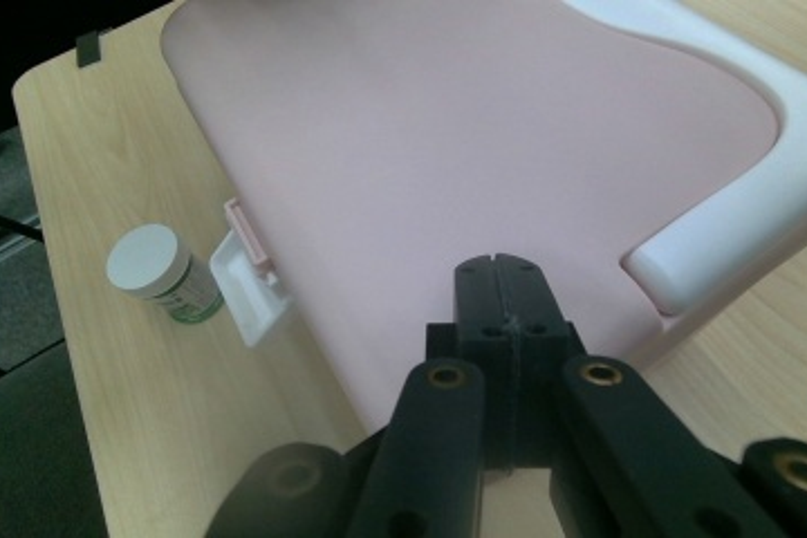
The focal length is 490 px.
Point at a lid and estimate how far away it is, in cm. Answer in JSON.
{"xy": [149, 261], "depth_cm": 26.1}
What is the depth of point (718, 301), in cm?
10.7
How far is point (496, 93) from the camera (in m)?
0.16
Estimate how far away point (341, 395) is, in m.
0.27
